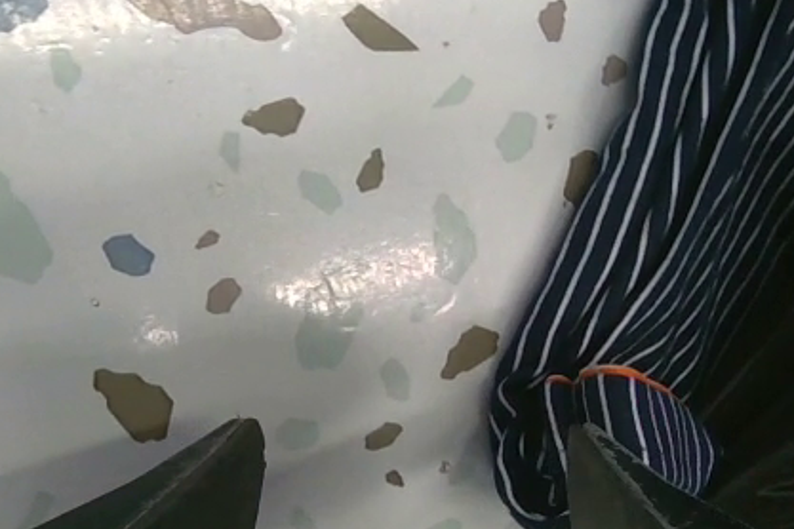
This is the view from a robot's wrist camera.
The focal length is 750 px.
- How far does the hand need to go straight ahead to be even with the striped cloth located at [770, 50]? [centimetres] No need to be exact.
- around 11 centimetres
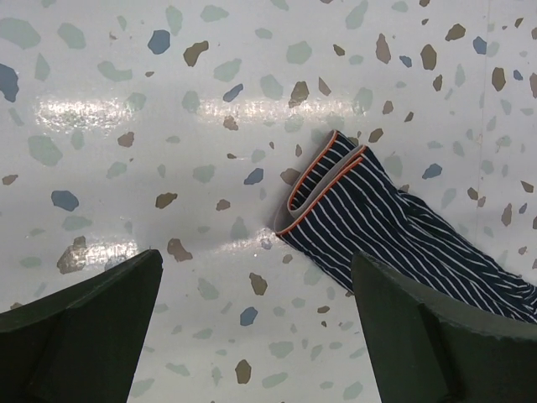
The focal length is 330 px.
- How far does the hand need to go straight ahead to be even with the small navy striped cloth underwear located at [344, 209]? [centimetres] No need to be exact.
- around 6 centimetres
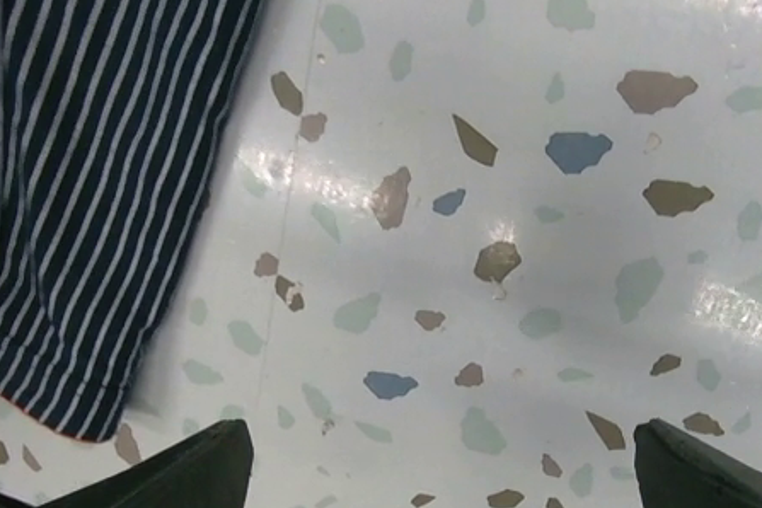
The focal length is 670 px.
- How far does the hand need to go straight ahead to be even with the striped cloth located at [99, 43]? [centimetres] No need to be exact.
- around 12 centimetres
